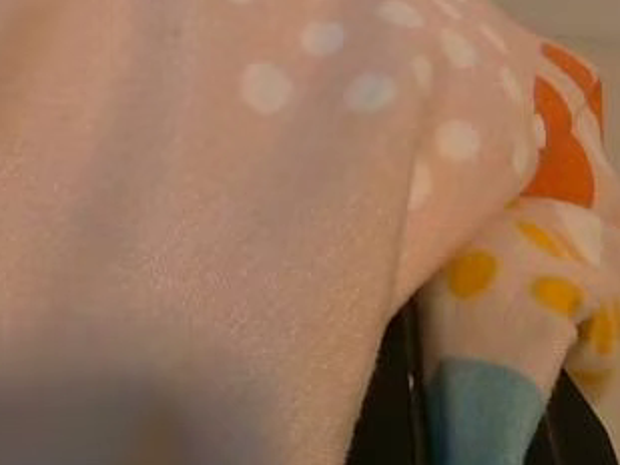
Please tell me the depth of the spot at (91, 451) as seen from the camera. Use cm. 6.5
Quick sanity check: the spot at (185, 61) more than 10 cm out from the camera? no
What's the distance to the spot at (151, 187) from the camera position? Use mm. 70
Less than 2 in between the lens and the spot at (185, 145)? no
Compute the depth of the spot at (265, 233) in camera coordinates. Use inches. 2.8
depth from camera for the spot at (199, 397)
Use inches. 2.6
